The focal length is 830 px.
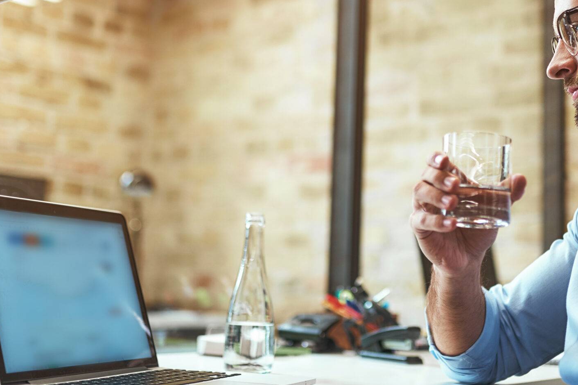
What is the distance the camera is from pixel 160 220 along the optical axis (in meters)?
4.76

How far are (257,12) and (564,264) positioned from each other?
9.98 ft

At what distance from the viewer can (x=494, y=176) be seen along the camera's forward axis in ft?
4.06

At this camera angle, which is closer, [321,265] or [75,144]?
[321,265]

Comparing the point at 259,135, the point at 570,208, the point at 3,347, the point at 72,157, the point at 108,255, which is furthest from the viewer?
the point at 72,157

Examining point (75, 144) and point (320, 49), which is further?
point (75, 144)

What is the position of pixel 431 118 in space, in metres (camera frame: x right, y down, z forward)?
(0.59, -0.30, 3.38)

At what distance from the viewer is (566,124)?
335 centimetres

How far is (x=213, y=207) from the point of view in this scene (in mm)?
4421

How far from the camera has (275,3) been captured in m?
4.04

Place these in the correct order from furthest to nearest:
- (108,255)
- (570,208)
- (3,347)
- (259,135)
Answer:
(259,135)
(570,208)
(108,255)
(3,347)

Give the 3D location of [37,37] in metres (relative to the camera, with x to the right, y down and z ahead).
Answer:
(-1.42, -0.88, 4.80)

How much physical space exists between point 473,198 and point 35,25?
4073 millimetres

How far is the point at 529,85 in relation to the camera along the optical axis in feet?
11.0

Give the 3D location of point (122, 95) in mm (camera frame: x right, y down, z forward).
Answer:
(-998, -592, 5100)

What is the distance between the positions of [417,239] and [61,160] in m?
3.92

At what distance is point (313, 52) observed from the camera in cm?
389

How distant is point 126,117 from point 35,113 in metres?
0.53

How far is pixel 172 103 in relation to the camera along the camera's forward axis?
16.1ft

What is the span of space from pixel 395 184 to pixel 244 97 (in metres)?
1.23

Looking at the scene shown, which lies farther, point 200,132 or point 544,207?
point 200,132

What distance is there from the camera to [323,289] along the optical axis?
3157 millimetres

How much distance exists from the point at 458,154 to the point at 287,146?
2.72 m
